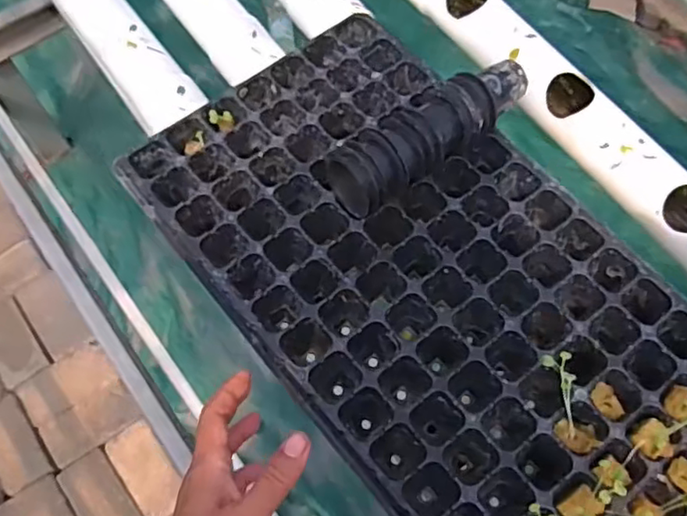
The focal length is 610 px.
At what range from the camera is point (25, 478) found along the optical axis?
1303 mm

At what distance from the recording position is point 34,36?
144.1 cm

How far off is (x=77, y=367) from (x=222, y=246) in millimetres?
1048

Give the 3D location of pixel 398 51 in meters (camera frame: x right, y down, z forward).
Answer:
(0.050, -0.180, 0.570)

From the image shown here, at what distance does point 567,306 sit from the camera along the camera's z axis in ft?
1.607

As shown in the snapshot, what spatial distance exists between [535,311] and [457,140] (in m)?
0.148

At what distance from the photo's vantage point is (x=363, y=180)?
1.483 ft

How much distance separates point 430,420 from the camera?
450 mm

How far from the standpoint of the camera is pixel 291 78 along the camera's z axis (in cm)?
58.1

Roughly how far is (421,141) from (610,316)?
0.652ft

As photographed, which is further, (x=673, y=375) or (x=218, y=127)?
(x=218, y=127)

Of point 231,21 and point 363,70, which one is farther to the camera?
point 231,21

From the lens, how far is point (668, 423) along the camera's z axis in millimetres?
407

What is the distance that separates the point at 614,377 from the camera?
17.19 inches

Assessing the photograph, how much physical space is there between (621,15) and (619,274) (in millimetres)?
1614

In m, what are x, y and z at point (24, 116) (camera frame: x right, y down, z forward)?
(-0.748, -0.324, 1.522)

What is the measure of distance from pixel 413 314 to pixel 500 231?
9.8 cm

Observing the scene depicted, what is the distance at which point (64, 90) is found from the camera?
72.71 inches

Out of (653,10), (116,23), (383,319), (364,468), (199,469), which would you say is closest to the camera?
(199,469)

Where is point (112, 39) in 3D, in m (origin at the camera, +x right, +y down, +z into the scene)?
(-0.223, -0.208, 0.635)

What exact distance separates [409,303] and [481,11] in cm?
34.5

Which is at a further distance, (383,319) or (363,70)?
(363,70)

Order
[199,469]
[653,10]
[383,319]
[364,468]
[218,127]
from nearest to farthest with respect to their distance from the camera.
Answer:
[199,469] < [364,468] < [383,319] < [218,127] < [653,10]
